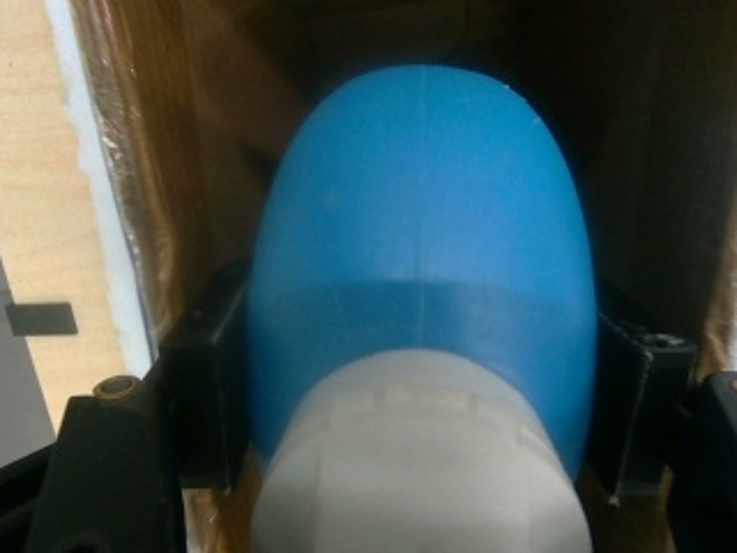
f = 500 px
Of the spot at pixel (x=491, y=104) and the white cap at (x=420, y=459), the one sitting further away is the spot at pixel (x=491, y=104).
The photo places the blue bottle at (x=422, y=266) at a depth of 7 cm.
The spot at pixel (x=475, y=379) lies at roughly 6 cm from the camera.
